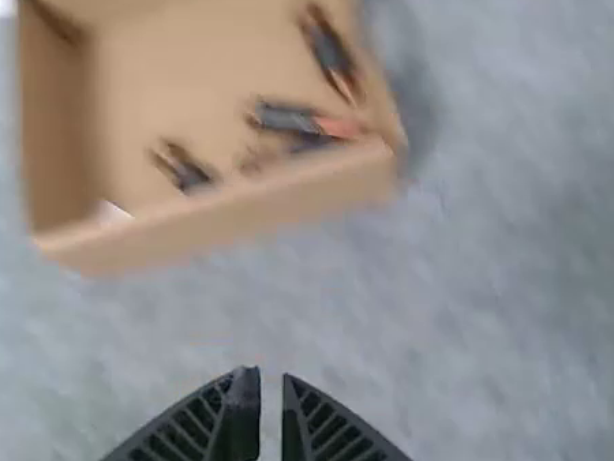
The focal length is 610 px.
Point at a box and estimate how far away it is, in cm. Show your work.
Position in the image: (218, 212)
Edges: (20, 119), (395, 104)
Size in pixels = sqrt((395 - 20)^2 + (119 - 104)^2) = 375 px
Real size: about 20.8 cm
Depth = focal length * real size / size in pixels = 610 * 20.8 / 375 = 33.8 cm
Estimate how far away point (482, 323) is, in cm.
32.8
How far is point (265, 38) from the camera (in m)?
0.396
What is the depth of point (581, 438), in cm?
30.6
